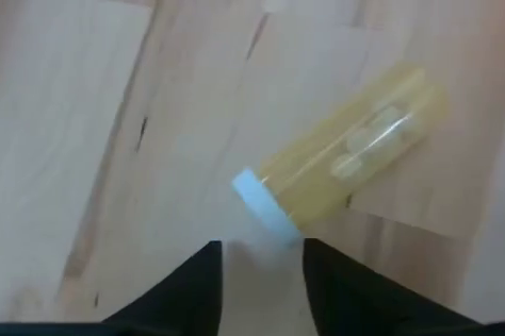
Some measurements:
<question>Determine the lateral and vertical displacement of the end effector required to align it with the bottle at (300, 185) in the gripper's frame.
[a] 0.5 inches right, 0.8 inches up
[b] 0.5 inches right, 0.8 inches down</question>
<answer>a</answer>
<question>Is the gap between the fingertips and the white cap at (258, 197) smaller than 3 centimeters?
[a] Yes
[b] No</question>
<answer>a</answer>
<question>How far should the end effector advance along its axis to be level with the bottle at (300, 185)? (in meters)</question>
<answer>0.009 meters</answer>
